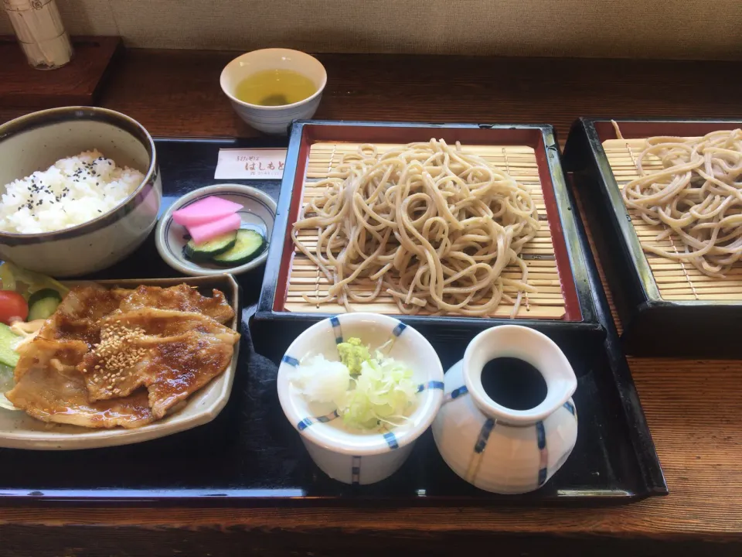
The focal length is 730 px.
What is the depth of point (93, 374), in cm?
43.6
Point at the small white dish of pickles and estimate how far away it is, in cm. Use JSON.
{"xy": [217, 230], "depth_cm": 51.7}
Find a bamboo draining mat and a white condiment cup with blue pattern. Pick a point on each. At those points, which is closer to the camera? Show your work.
Bamboo draining mat: at (386, 302), depth ≈ 47.9 cm
White condiment cup with blue pattern: at (325, 420), depth ≈ 38.3 cm
Comparison: 38.3 < 47.9
Answer: white condiment cup with blue pattern
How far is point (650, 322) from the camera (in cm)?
45.8
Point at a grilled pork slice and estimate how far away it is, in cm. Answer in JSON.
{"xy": [156, 356], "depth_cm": 43.9}
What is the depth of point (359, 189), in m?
0.512
